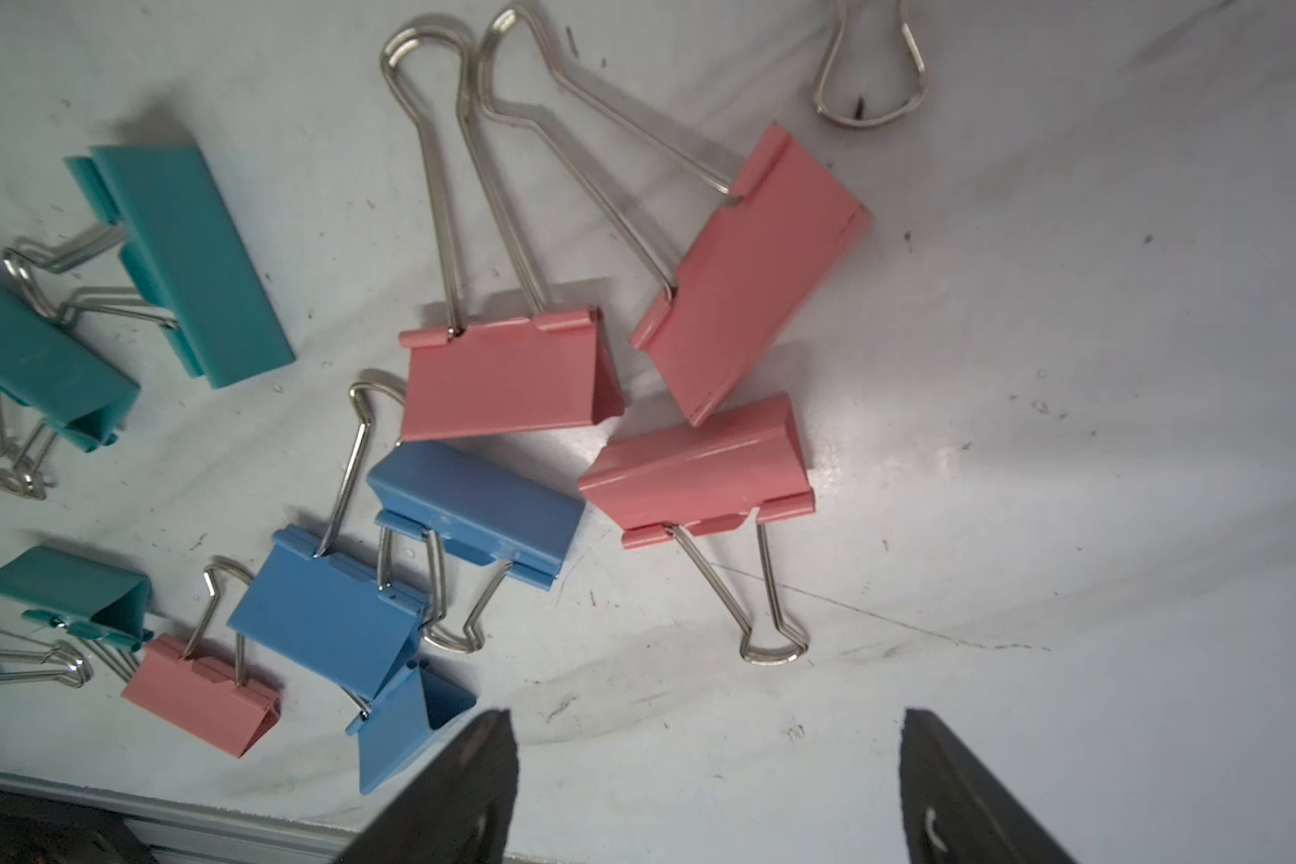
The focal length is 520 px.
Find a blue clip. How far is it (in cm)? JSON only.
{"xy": [418, 702], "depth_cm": 17.8}
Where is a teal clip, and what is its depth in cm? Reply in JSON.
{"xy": [108, 595], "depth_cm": 19.0}
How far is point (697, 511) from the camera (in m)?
0.13
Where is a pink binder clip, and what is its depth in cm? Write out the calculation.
Pixel: (790, 220)
Edge pixels: (486, 31), (787, 324)
Apparent span = √((787 − 486)² + (324 − 31)²) = 420 px
Physical span ≈ 7.8 cm
Depth = focal length × physical span / apparent span = 520 × 7.8 / 420 = 9.7 cm
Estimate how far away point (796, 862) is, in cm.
20.1
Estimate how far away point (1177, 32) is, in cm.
8.4
